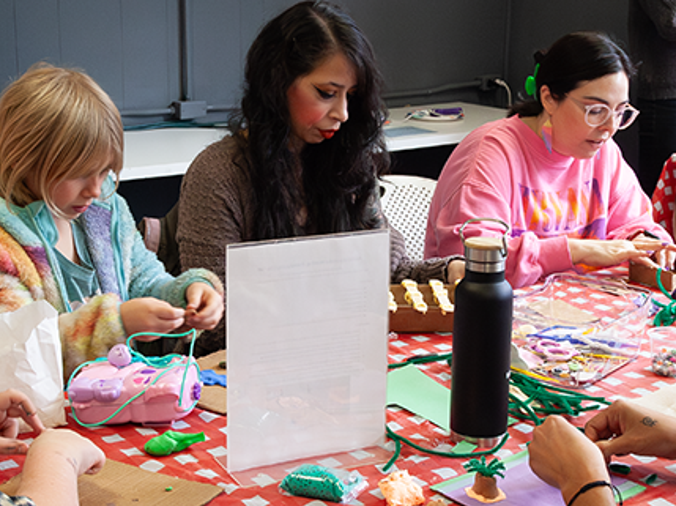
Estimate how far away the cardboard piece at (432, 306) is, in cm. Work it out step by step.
Endpoints: (388, 317), (453, 317)
Real size ≈ 11.2 cm
Size in the image = 453 − 388 = 65 px
Focal length ≈ 1030 px
Depth = focal length × real size / size in the image = 1030 × 11.2 / 65 = 177.5 cm
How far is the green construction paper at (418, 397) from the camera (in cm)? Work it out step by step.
Endpoints: (387, 377), (450, 408)
Real size ≈ 10.1 cm
Size in the image = √((450 − 387)² + (408 − 377)²) = 70 px
Depth = focal length × real size / size in the image = 1030 × 10.1 / 70 = 148.6 cm
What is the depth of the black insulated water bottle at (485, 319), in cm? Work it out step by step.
Endpoints: (489, 218), (479, 446)
Real size ≈ 27.1 cm
Size in the image = √((489 − 479)² + (446 − 218)²) = 228 px
Depth = focal length × real size / size in the image = 1030 × 27.1 / 228 = 122.4 cm
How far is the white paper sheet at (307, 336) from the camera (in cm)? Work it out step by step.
Endpoints: (307, 237), (307, 458)
Real size ≈ 26.7 cm
Size in the image = 458 − 237 = 221 px
Depth = focal length × real size / size in the image = 1030 × 26.7 / 221 = 124.4 cm
